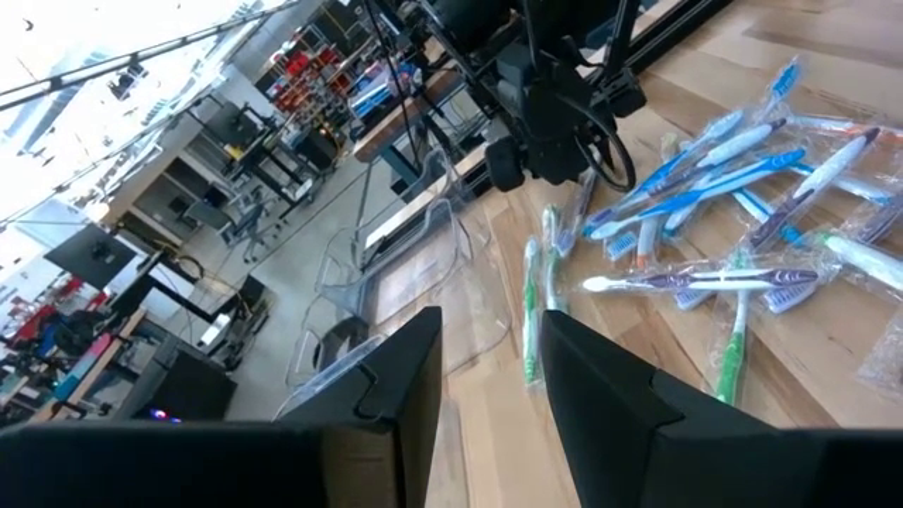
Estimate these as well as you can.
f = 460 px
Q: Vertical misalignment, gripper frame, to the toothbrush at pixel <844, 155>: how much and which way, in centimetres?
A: 1.3 cm up
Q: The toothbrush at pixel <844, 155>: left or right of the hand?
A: right
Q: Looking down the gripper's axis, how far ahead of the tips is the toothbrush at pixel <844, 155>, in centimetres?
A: approx. 24.1 cm
